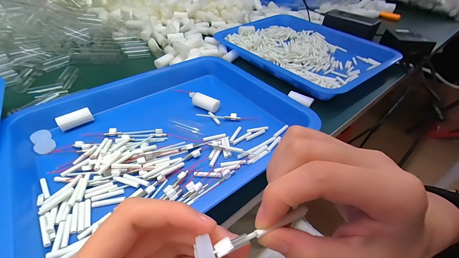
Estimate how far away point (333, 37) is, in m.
0.451
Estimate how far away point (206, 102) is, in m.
0.318
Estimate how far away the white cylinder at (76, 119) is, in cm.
29.0
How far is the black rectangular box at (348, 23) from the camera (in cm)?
54.6
